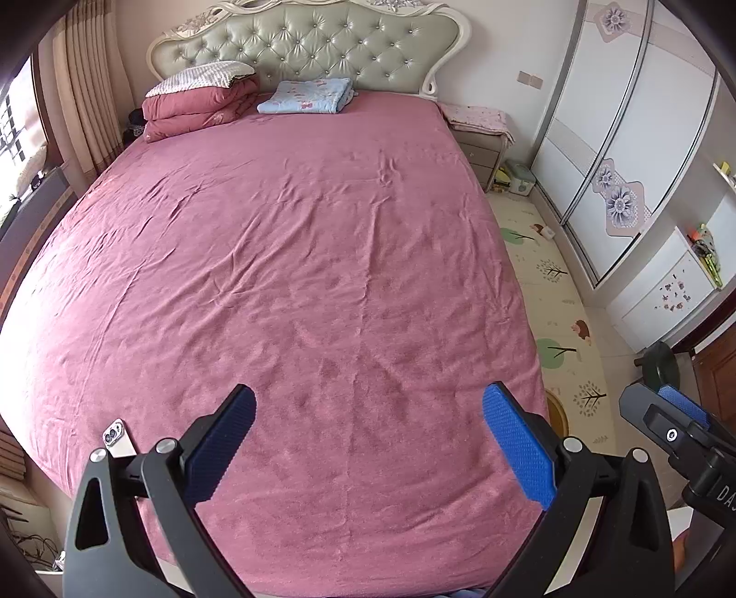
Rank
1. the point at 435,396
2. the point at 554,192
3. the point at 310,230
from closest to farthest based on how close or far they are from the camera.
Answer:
the point at 435,396, the point at 310,230, the point at 554,192

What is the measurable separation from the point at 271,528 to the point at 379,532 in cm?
16.4

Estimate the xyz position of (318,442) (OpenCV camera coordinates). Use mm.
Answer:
(-80, 212, 405)

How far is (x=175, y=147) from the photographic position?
99.6cm

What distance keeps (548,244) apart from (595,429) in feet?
3.827

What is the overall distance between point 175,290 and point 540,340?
4.599 feet

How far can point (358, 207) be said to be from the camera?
2.359 feet

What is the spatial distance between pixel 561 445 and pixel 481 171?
1.951 metres

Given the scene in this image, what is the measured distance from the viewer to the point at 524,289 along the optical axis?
1303 millimetres

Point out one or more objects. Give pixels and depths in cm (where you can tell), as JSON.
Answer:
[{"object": "bed", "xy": [299, 239], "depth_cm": 64.1}, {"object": "single phone", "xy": [117, 437]}]

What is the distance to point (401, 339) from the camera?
517 mm

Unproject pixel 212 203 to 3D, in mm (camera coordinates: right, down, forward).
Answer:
(-470, -313, 717)

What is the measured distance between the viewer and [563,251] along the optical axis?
1.487 m

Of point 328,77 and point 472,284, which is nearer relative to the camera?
point 472,284

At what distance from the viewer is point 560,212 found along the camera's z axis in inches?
59.75

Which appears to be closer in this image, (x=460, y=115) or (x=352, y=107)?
(x=352, y=107)

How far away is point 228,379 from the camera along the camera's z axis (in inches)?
17.57

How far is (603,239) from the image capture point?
1.154 meters
